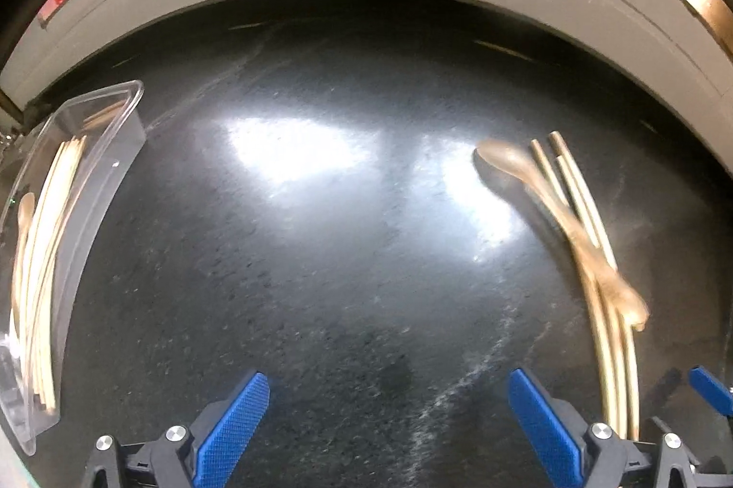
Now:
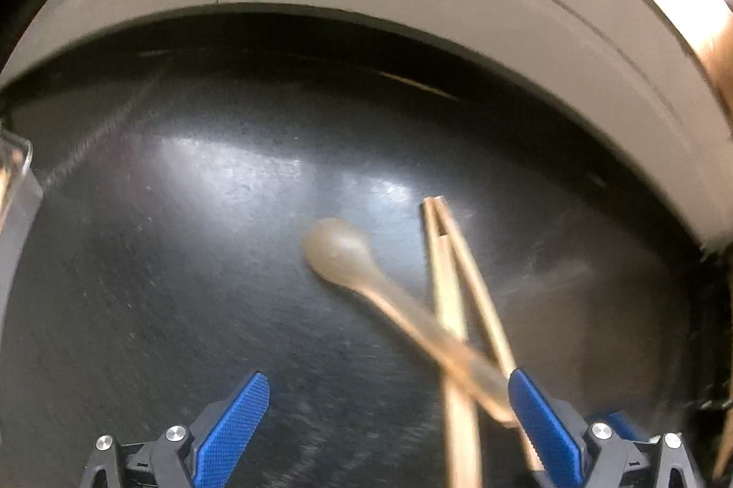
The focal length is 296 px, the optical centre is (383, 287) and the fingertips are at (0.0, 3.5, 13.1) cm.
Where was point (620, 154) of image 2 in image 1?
[661, 101]
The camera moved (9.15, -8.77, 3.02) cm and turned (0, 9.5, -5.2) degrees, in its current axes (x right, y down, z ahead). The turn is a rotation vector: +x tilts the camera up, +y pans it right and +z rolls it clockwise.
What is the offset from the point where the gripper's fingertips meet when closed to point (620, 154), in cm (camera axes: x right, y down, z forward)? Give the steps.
In image 1: (661, 101)
Lens distortion: too large to triangulate
Depth by eye ≈ 18.0 cm
Right of the camera ≈ 21.3 cm
Down from the camera ≈ -12.0 cm
Offset = (right, down, depth) - fingertips = (21.3, -12.0, 18.0) - (0.0, 3.5, 13.1) = (21.3, -15.5, 4.9) cm
Would closing now pinch that exact spot? no
